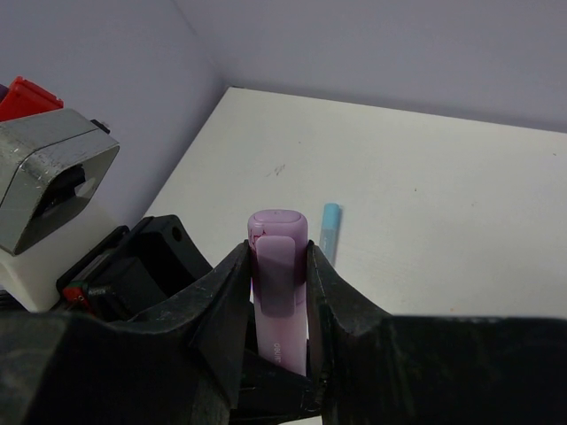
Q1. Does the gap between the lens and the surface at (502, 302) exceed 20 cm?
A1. Yes.

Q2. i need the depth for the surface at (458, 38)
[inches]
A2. About 17.9 in.

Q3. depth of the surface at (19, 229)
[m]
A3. About 0.119 m.

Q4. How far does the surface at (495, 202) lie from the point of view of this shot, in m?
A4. About 0.479 m.

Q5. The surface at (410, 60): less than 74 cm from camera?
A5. Yes.

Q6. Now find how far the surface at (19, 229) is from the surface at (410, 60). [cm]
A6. About 54.1 cm.

